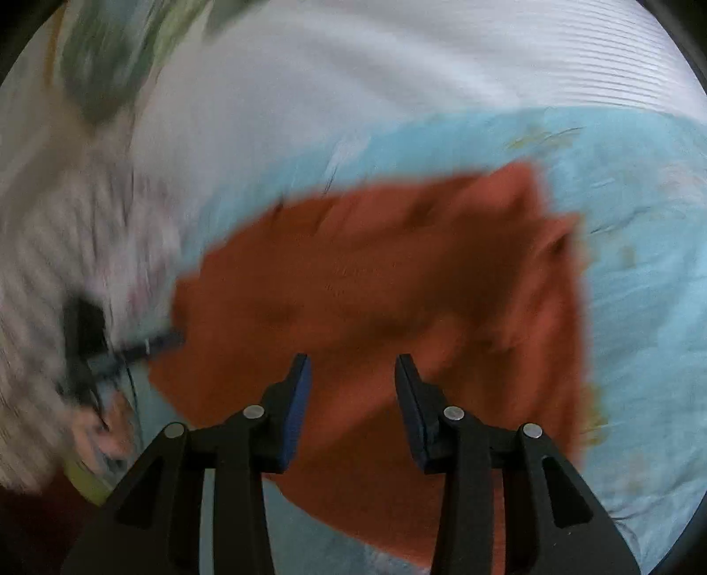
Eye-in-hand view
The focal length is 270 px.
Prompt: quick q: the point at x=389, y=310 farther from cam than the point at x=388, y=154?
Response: no

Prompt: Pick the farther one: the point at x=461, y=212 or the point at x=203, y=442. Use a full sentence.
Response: Of the point at x=461, y=212 and the point at x=203, y=442, the one farther from the camera is the point at x=461, y=212.

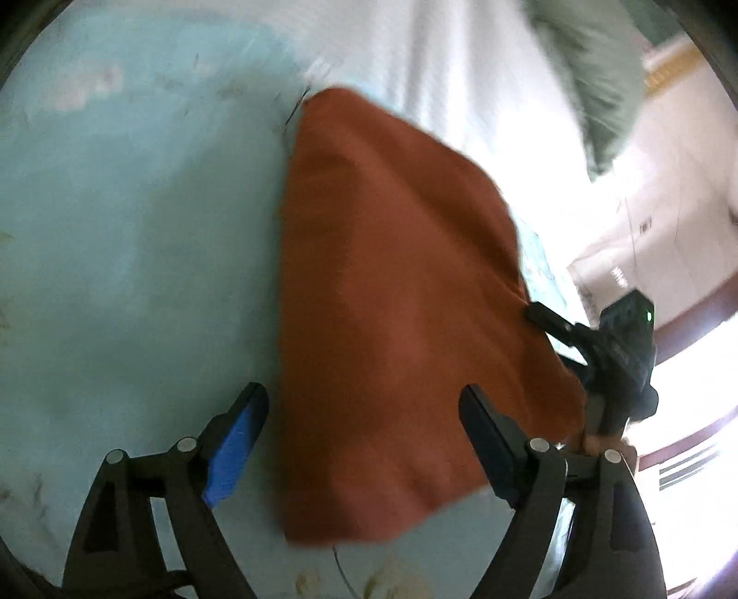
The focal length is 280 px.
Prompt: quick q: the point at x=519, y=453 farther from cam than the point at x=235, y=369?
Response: no

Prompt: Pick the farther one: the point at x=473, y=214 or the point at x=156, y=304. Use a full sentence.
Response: Of the point at x=473, y=214 and the point at x=156, y=304, the one farther from the camera is the point at x=473, y=214.

